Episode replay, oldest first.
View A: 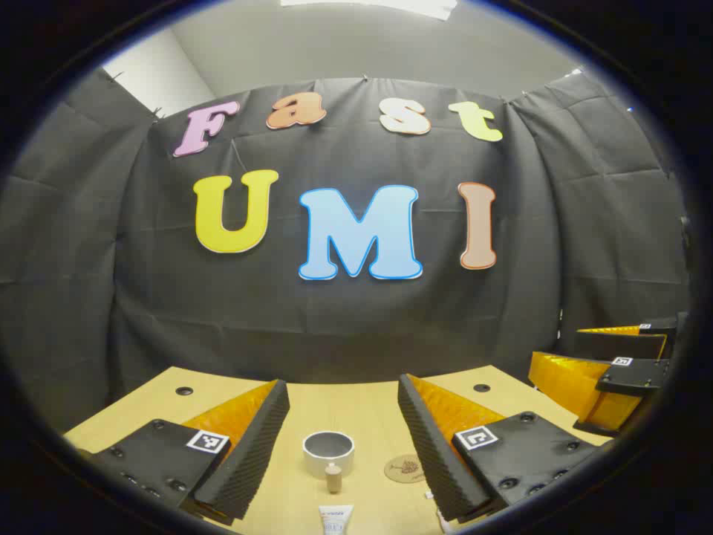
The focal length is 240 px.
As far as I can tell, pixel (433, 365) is 0.704 metres from the camera.
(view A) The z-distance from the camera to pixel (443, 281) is 0.703 metres.
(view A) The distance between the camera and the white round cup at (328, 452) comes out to 0.294 metres.
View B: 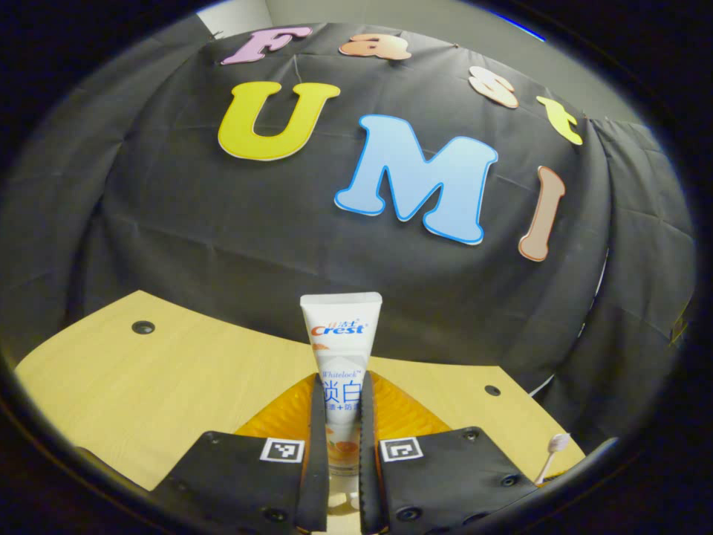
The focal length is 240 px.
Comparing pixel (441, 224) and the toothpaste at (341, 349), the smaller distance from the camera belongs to the toothpaste at (341, 349).
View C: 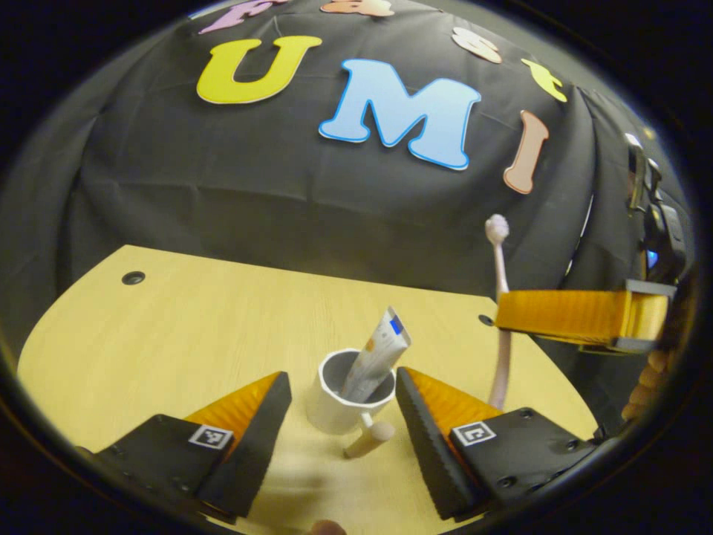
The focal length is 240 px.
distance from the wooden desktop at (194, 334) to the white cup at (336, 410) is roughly 0.271 metres
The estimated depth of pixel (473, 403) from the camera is 0.091 metres.
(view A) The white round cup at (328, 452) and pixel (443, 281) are 0.606 metres apart.
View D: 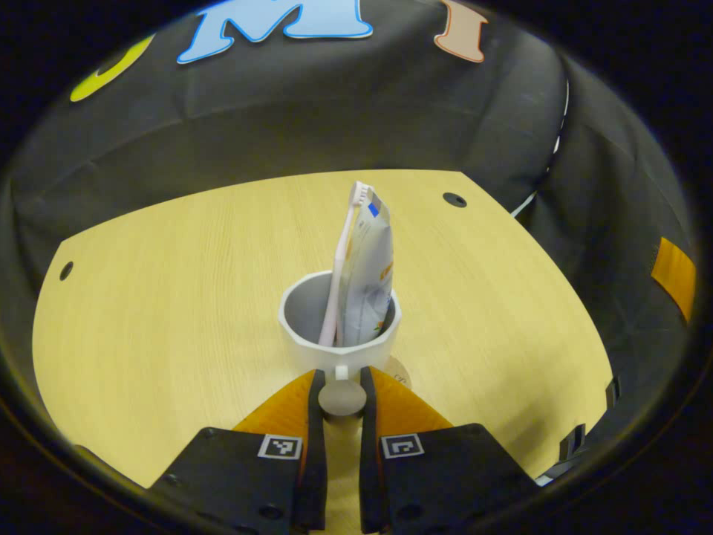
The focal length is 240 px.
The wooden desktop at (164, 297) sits 0.330 metres from the camera.
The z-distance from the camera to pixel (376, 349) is 0.132 metres.
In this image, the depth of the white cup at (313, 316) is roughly 0.178 metres.
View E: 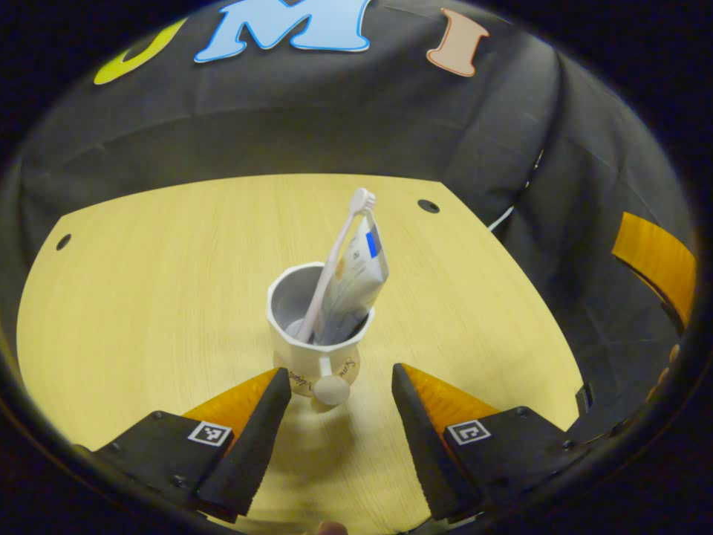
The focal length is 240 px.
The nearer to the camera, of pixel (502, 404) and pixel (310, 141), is pixel (502, 404).
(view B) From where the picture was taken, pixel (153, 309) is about 0.472 metres away.
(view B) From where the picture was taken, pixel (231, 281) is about 0.554 metres away.
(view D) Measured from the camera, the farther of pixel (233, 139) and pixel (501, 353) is pixel (233, 139).
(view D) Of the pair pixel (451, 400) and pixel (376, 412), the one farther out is pixel (451, 400).
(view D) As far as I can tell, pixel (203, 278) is 0.358 metres from the camera.
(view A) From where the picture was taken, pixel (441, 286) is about 0.703 metres away.
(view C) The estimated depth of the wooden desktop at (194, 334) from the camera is 0.308 metres.
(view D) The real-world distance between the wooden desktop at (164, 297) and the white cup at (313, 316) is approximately 0.355 metres.
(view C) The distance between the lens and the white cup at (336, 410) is 0.203 metres.
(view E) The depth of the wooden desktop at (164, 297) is 0.230 metres.
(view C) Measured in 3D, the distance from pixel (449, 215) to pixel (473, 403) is 0.619 metres.
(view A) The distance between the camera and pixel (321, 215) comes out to 0.674 metres.
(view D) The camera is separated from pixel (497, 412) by 0.261 metres.
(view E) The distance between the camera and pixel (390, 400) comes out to 0.221 metres.
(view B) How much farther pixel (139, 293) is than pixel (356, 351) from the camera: 0.403 metres.
